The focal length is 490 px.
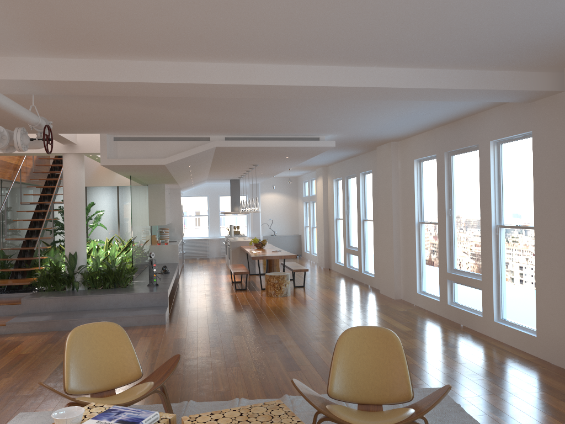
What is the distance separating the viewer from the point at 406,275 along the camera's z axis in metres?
8.17

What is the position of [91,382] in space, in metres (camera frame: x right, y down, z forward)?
(-1.38, 1.24, 3.54)

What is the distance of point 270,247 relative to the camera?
1156 centimetres

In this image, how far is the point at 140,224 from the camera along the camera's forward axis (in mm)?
10128

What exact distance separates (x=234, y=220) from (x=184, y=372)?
40.9ft

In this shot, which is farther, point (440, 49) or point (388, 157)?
point (388, 157)

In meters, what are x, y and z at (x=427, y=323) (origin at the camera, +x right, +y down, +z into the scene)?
(1.97, 1.51, 6.63)

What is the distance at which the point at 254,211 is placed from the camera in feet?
32.9

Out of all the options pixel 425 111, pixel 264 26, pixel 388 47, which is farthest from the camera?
pixel 425 111

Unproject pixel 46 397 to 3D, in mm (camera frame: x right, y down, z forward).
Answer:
(-2047, 1606, 4246)

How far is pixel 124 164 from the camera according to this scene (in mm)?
6920

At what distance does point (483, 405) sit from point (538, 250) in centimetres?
191

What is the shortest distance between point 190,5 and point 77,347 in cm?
253

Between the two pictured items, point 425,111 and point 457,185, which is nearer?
point 425,111

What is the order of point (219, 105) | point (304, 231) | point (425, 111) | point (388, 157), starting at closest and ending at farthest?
1. point (219, 105)
2. point (425, 111)
3. point (388, 157)
4. point (304, 231)

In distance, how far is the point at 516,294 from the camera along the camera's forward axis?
5.47 metres

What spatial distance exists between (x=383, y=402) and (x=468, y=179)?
13.2ft

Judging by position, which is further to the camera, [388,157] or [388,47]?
[388,157]

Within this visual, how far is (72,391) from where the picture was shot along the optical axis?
341 centimetres

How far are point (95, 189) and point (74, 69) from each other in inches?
346

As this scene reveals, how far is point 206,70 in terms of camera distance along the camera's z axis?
158 inches

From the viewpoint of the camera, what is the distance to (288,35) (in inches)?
135

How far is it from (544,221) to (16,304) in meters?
7.00
